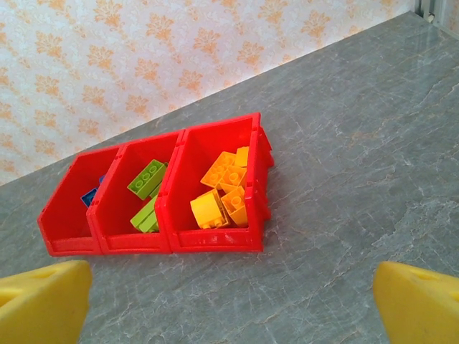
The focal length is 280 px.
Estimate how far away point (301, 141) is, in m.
0.429
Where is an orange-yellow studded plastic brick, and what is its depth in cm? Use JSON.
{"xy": [211, 179], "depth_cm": 41.9}
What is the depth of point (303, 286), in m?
0.300
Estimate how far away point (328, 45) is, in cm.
58.0
